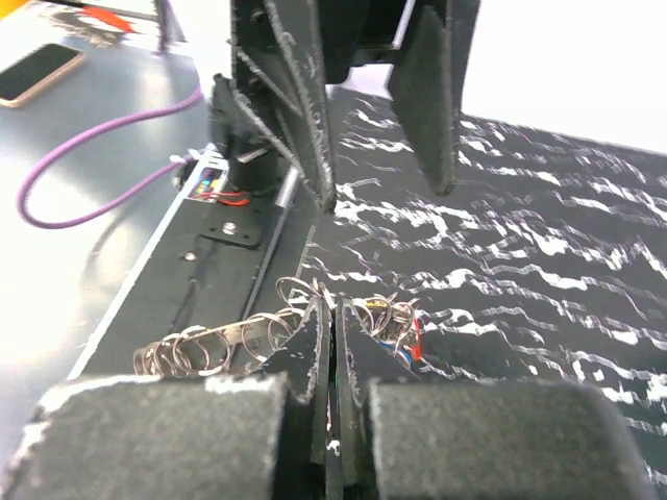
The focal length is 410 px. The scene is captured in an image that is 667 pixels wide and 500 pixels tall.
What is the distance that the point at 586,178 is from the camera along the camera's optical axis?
57.9 cm

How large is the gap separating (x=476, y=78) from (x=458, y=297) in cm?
39.7

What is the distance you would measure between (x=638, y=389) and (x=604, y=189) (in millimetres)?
292

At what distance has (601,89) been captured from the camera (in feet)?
2.05

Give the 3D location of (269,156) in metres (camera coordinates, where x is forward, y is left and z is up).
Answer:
(0.460, 0.077, 0.110)

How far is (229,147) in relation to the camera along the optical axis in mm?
417

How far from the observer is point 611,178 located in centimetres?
58.3

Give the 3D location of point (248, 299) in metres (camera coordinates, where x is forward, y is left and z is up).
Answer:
(0.430, 0.094, -0.047)

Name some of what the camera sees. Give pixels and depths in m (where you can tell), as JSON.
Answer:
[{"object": "worktop", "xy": [542, 261], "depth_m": 0.486}, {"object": "keyring", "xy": [297, 292]}]

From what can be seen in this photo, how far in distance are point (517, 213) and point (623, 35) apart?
0.30 m

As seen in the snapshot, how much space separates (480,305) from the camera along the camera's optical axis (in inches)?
17.50

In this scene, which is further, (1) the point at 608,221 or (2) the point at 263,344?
(1) the point at 608,221

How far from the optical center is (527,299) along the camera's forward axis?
1.488 ft

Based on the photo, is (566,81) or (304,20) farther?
(566,81)

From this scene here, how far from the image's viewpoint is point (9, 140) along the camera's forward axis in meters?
0.53

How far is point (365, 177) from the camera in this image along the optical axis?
0.55 m

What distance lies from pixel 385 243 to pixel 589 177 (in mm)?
335

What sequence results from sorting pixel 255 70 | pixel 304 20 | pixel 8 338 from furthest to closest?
pixel 8 338
pixel 255 70
pixel 304 20
